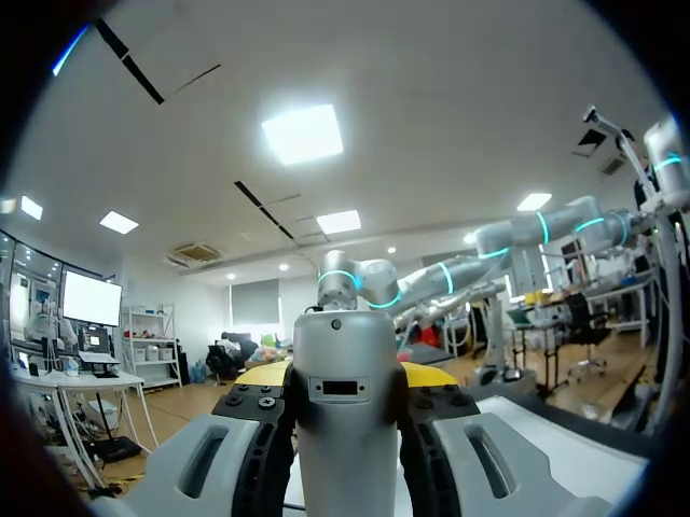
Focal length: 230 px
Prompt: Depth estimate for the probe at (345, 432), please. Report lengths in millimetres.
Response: ~76 mm.

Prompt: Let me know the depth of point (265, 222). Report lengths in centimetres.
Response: ~313.1 cm.

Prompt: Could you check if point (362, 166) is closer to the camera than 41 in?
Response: No.

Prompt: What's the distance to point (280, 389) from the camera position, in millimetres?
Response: ~76 mm.

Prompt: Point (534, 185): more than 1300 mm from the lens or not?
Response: Yes.

